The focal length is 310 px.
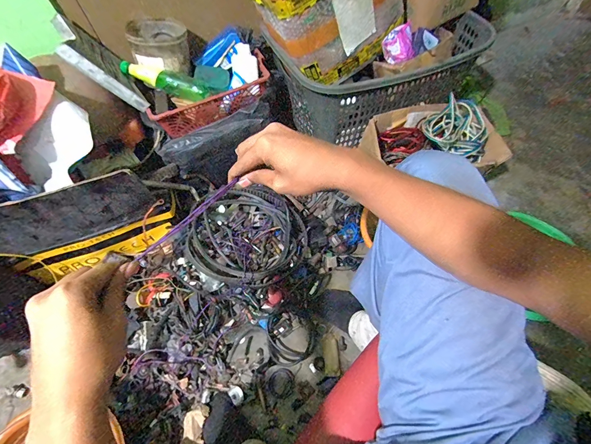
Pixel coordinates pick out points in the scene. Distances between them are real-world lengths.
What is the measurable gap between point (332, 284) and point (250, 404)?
0.34m

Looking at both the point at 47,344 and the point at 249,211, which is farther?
the point at 249,211

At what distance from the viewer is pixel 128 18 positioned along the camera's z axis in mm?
788

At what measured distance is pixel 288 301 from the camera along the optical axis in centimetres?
79.0

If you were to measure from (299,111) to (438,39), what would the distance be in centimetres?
41.4

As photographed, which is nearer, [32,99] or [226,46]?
[32,99]

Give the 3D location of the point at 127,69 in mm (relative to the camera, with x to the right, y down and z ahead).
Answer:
(-416, -377, 770)

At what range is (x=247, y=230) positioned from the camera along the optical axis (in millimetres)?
863

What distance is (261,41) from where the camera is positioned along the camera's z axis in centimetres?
86.7

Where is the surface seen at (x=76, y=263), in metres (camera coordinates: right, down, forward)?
(-0.589, 0.111, 0.838)

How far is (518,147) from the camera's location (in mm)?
1193

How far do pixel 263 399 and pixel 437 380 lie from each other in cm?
43.9

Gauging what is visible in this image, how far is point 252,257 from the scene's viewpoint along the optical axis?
2.731ft

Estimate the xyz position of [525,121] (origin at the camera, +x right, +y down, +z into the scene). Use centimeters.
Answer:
(79.1, -34.4, 106.9)

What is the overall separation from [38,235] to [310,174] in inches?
28.21

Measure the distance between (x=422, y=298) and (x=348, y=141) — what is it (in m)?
0.61

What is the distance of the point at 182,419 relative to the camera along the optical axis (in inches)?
26.57

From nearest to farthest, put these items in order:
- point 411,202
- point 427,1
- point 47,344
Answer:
point 47,344
point 411,202
point 427,1

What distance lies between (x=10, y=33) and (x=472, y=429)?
44.73 inches

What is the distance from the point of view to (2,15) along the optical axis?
2.230 ft

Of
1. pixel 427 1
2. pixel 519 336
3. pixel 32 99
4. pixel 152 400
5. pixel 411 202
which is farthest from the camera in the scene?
pixel 427 1

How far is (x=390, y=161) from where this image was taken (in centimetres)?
81.2
